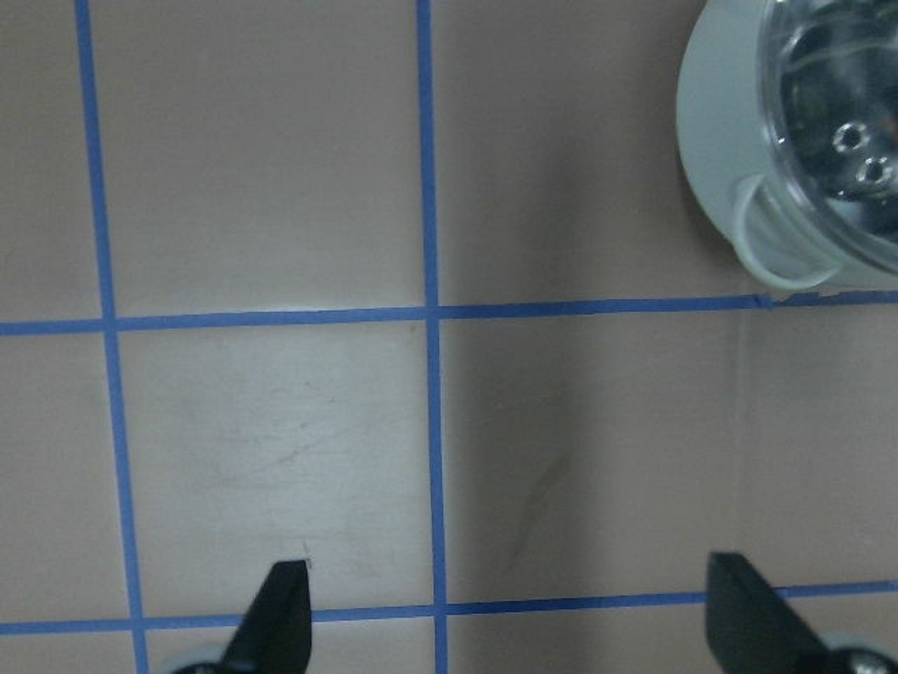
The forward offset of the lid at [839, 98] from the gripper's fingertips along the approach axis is 0.26 m.
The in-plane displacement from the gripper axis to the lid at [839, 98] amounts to 0.23 m right and 0.18 m up.
